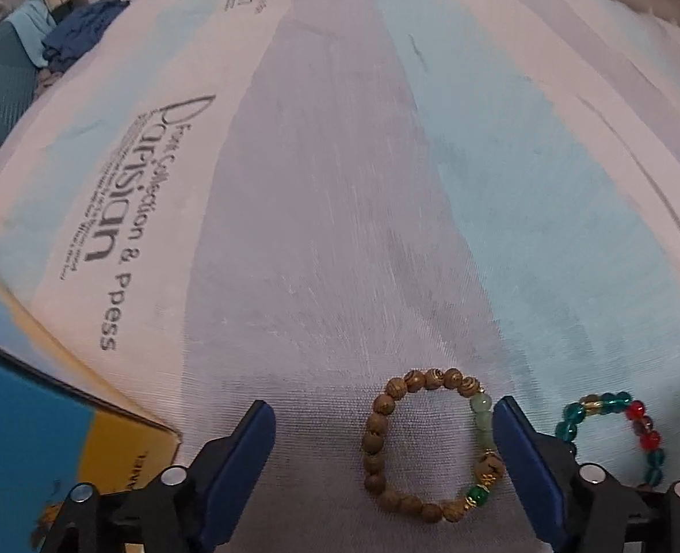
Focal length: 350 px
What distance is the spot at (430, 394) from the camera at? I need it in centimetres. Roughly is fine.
roughly 13cm

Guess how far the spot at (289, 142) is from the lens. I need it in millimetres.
roughly 236mm

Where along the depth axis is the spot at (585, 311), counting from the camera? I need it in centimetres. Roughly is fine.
roughly 15cm

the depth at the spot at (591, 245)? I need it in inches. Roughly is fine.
roughly 7in

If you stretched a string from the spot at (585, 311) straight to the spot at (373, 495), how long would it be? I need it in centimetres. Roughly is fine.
roughly 14cm

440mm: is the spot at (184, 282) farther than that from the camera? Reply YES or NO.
NO

